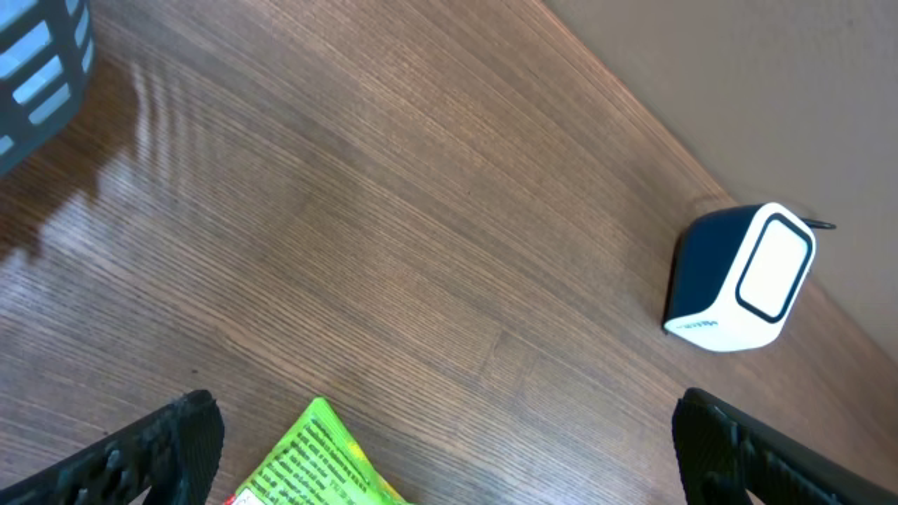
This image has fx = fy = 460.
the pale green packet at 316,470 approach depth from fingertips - 0.09m
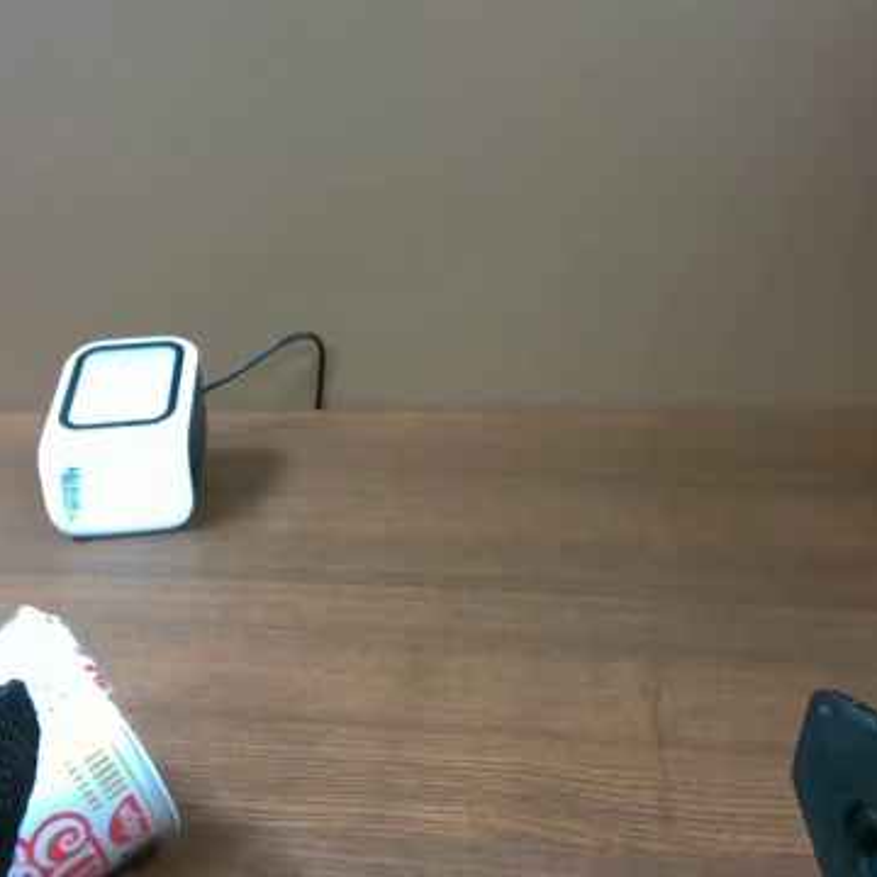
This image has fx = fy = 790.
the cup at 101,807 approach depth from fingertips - 0.10m
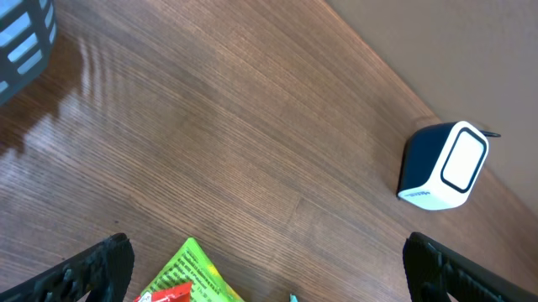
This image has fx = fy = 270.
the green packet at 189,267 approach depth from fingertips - 0.10m
